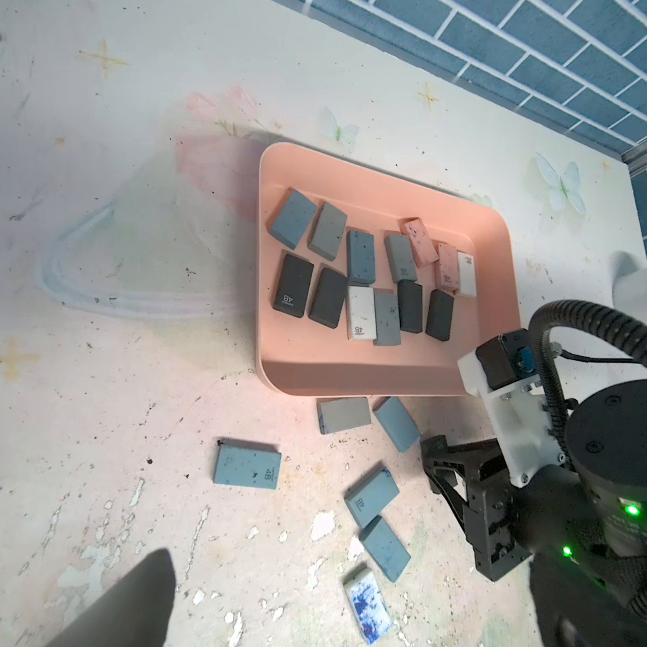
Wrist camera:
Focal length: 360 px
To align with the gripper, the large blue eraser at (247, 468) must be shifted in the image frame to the right.
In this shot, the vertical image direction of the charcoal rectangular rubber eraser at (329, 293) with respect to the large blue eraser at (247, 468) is up.
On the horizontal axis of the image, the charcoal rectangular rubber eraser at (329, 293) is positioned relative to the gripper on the left.
